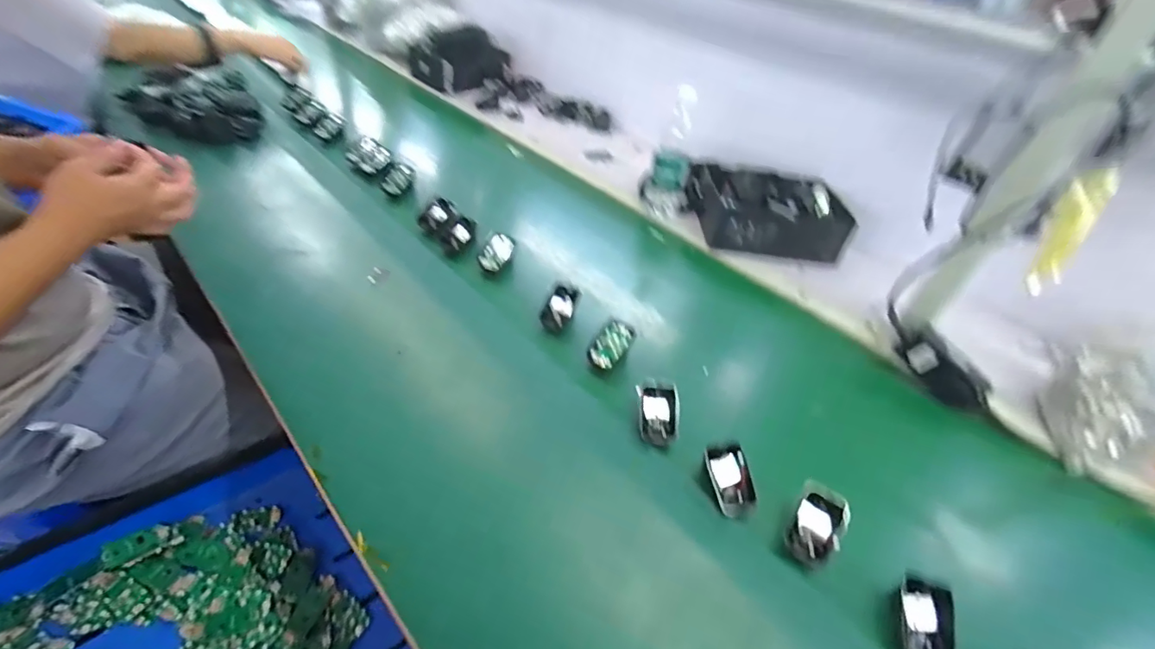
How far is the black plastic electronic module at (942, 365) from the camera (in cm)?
65.0
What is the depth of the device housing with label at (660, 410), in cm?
57.8
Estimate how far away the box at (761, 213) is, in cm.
93.0
